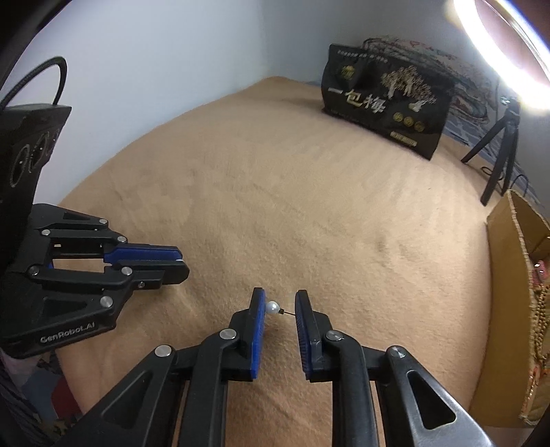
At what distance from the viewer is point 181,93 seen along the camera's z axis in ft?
1.153

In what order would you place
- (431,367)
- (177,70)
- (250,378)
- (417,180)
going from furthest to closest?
1. (177,70)
2. (417,180)
3. (431,367)
4. (250,378)

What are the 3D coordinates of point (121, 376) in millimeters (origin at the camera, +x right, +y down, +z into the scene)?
(-120, 105, 103)

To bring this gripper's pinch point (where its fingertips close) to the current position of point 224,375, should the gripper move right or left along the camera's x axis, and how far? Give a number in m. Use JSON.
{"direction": "left", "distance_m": 0.020}

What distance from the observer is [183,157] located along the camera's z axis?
0.259 meters

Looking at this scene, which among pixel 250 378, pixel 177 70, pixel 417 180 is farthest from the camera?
pixel 177 70

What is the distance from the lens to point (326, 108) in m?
0.353

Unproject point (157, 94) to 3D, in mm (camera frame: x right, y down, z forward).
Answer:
(-247, -300, 308)

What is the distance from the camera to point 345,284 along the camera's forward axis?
146mm

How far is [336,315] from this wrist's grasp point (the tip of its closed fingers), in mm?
42

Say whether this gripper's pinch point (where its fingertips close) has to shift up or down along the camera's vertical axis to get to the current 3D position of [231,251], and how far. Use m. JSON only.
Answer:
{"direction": "up", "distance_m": 0.026}

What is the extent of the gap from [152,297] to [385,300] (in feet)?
0.593

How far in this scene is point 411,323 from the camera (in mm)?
123

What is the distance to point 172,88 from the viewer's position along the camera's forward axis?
1.068ft

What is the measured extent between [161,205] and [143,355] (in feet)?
0.507

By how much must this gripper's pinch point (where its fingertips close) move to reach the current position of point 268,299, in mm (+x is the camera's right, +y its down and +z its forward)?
(-7, 6, 14)

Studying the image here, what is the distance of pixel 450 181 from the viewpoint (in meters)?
0.230

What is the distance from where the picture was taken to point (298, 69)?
56.1 centimetres

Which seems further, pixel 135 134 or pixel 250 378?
pixel 135 134

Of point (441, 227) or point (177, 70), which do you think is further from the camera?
point (177, 70)

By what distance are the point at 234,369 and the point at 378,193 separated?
212mm

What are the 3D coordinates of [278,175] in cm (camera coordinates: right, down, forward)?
(0.2, -6.9, 22.3)

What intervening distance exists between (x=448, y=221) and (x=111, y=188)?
44.4 cm

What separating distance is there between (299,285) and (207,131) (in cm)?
29.4

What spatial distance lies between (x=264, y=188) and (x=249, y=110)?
9.65 inches

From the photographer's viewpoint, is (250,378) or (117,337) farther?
(117,337)

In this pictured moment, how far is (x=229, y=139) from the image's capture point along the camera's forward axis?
0.924 ft
